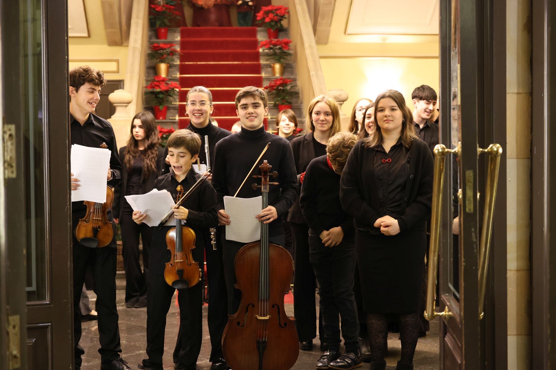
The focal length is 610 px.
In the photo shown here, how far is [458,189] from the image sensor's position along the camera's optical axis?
217cm

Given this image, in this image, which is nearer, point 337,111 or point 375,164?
point 375,164

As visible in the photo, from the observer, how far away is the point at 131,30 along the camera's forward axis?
752 cm

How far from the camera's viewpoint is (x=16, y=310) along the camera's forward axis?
151cm

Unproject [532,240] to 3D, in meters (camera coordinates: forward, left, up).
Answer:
(2.11, -0.88, -0.19)

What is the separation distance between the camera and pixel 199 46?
8712mm

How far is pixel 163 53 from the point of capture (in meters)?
8.09

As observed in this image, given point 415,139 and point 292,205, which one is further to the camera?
point 292,205

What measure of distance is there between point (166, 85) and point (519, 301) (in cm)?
582

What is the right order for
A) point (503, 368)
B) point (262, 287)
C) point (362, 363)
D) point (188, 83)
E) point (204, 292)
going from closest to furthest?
point (503, 368) → point (262, 287) → point (362, 363) → point (204, 292) → point (188, 83)

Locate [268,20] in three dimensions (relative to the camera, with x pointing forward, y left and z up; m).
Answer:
(8.61, 0.13, 2.33)

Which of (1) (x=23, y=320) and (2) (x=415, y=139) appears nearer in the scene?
(1) (x=23, y=320)

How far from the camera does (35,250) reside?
7.36ft

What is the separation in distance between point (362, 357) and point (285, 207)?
103cm

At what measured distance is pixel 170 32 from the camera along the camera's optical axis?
9046 mm

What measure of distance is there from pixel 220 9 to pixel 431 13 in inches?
129

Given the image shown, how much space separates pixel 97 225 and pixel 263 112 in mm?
1047

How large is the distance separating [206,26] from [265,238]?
24.1 ft

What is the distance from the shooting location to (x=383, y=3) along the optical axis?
28.6ft

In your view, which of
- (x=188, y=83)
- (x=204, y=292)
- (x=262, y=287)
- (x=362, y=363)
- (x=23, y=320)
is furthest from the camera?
(x=188, y=83)

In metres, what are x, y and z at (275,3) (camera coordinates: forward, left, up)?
(9.89, 0.05, 2.95)

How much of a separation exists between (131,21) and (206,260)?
18.8ft

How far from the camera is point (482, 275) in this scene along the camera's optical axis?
1.79 meters
